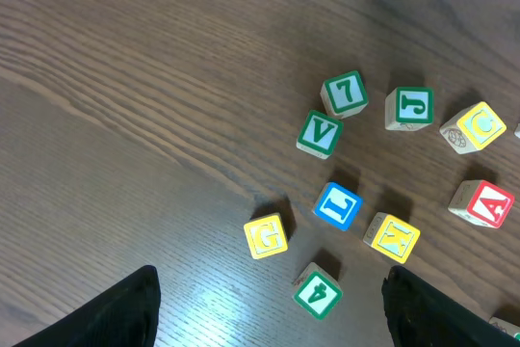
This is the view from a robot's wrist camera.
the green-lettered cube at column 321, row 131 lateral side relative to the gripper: Right.
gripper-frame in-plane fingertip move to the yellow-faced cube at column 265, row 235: Left 0.2 cm and down 8.5 cm.
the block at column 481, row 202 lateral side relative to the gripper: Right.
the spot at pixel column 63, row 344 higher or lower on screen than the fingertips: Lower.
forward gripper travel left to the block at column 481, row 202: 14.1 cm.
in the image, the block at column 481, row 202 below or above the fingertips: Above.
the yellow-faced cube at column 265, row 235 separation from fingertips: 16.1 cm.
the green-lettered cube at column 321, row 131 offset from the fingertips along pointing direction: 17.6 cm.
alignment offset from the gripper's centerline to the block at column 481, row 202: Right 17.0 cm and down 5.7 cm.
